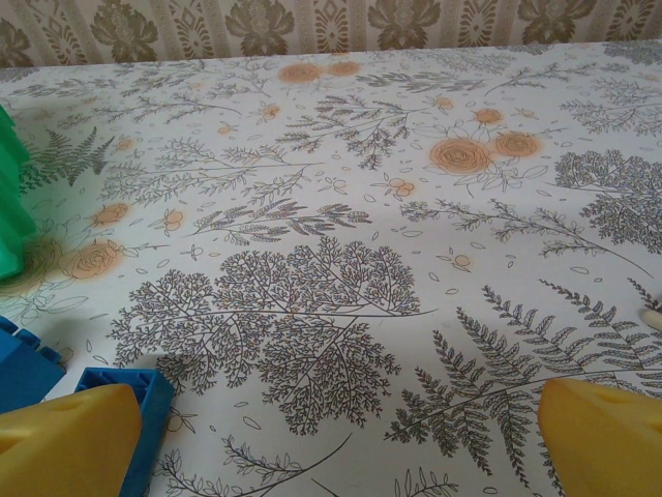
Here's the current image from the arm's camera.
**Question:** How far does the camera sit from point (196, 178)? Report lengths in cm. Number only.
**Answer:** 27.9

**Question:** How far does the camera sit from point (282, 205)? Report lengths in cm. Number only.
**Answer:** 25.5

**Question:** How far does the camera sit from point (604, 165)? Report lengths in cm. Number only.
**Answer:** 25.9

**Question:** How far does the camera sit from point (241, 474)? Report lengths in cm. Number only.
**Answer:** 15.5

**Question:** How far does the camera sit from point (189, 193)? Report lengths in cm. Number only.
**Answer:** 27.0

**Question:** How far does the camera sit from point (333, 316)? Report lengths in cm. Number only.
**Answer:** 20.0

